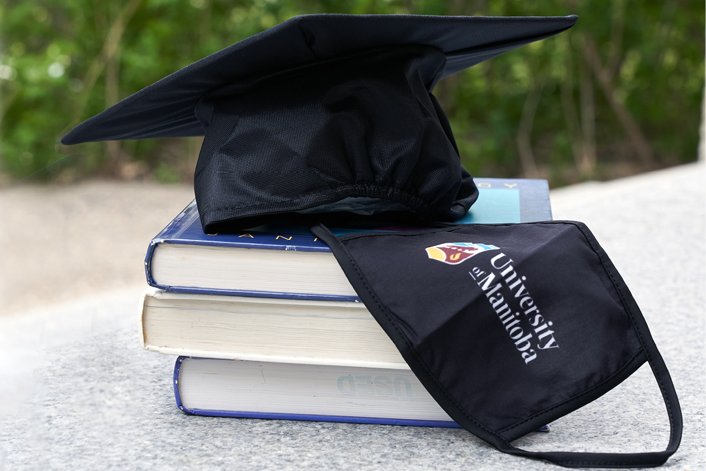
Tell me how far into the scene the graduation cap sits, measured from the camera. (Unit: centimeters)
56.2 centimeters
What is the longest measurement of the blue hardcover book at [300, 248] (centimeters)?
24.0 centimeters
